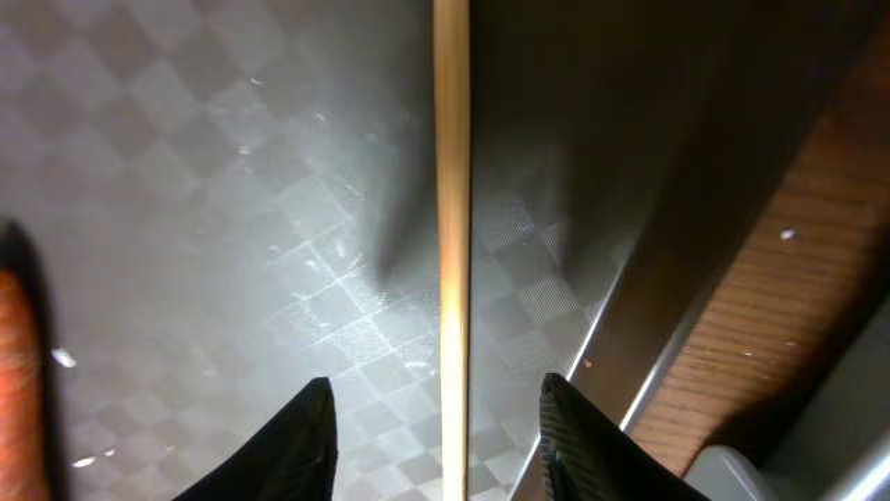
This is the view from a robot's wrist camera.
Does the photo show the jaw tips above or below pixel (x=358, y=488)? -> above
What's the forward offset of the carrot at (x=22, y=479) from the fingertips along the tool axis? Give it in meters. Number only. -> 0.022
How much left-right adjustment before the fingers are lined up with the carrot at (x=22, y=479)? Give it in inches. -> left: 5.0
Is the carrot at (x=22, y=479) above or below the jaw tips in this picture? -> below
